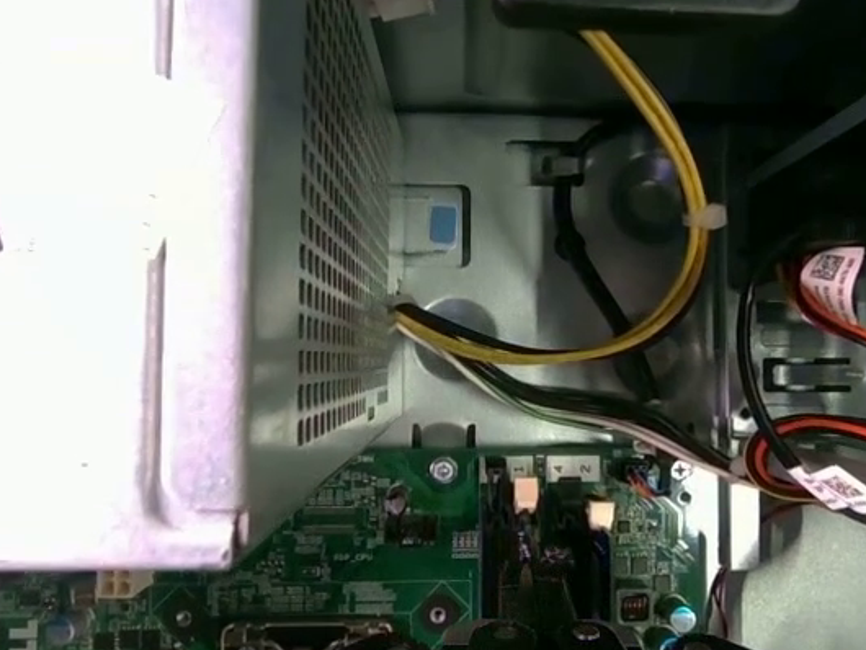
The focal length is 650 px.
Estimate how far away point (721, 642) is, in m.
0.10
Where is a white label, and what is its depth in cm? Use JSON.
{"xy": [830, 271], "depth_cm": 14.6}
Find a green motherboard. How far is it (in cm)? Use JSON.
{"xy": [376, 554], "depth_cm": 19.5}
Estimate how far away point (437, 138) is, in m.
0.21
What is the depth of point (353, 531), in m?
0.20
